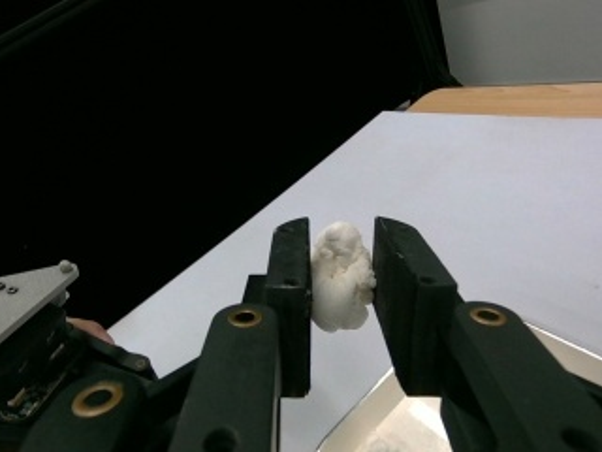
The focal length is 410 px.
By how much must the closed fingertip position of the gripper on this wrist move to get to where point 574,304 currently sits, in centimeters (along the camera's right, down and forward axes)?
(15.0, 3.9, 12.3)

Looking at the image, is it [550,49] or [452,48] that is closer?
[550,49]

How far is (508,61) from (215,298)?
107.2cm

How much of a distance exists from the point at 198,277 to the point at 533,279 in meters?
0.352

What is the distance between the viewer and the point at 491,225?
1.044ft

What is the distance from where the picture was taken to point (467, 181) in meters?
0.376

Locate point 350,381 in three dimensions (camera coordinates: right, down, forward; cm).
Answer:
(3.3, 10.4, 27.2)

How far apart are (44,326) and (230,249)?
306mm

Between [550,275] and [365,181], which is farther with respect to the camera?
[365,181]

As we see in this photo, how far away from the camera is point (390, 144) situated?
0.513 m

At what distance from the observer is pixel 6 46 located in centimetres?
89.7

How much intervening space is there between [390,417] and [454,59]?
1.229m

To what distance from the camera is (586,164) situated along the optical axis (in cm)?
31.6

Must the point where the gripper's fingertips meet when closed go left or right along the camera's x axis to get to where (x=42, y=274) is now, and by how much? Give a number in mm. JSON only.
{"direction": "left", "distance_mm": 136}

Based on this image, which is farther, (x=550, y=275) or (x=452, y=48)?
(x=452, y=48)

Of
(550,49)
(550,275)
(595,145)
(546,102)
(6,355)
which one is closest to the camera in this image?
(6,355)

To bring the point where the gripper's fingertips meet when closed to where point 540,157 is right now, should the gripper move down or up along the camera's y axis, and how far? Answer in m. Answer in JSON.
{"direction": "up", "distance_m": 0.066}

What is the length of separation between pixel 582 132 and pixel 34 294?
16.32 inches

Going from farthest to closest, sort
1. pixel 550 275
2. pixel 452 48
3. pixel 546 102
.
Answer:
pixel 452 48, pixel 546 102, pixel 550 275

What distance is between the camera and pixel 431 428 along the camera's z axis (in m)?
0.220

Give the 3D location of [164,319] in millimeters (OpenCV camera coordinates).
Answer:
(-149, 102, 449)

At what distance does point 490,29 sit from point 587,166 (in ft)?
3.143

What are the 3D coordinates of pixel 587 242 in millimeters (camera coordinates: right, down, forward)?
(188, 10, 263)

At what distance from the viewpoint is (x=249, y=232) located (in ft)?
1.680

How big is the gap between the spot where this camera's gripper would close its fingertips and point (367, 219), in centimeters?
30.2

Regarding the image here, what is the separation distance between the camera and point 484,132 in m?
0.427

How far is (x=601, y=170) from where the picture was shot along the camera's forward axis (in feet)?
0.996
